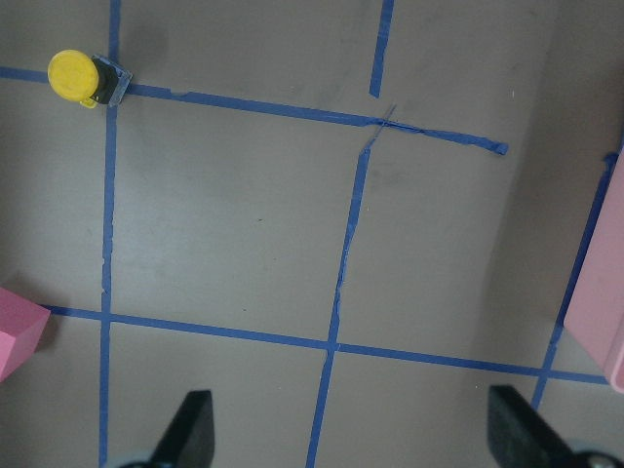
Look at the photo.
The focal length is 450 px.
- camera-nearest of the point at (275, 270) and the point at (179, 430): point at (179, 430)
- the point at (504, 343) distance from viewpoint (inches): 19.2
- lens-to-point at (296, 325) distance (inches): 19.1
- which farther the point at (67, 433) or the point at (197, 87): point at (67, 433)
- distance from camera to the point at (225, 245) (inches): 18.2
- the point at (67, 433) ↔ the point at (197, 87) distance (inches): 16.6
